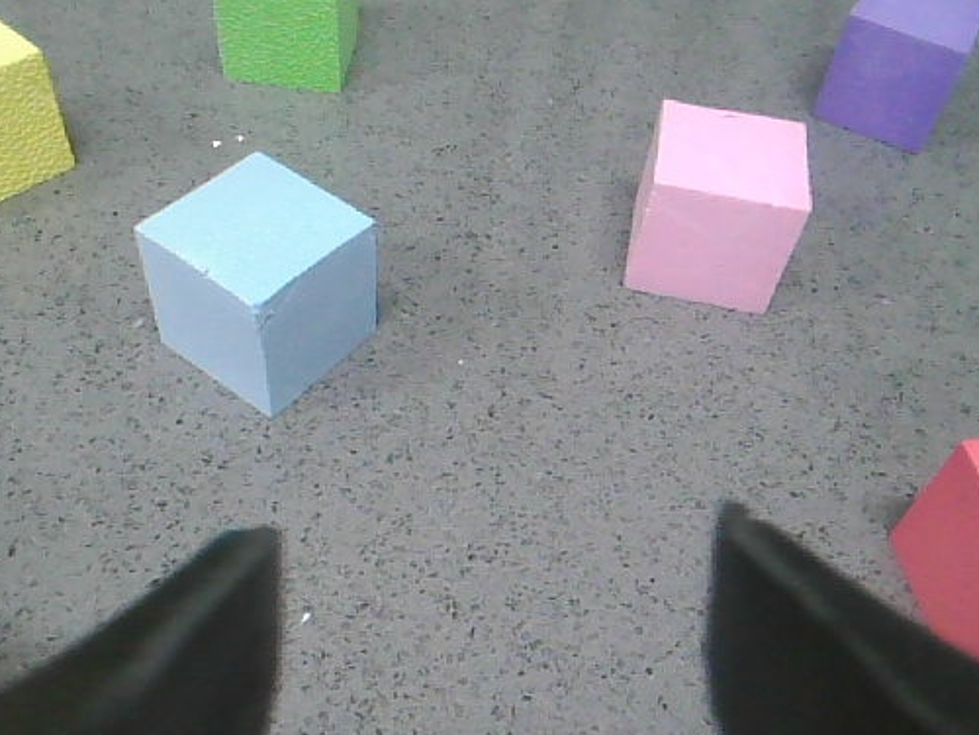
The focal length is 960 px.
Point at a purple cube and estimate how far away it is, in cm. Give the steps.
Position in the image: (909, 38)
Endpoints: (843, 37), (956, 81)
Size in pixels = √((956 - 843)² + (81 - 37)²) = 121 px
Actual size ≈ 5.8 cm
Depth = focal length × actual size / size in pixels = 960 × 5.8 / 121 = 46.0 cm
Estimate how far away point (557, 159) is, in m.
0.479
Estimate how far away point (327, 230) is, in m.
0.341
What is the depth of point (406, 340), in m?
0.391
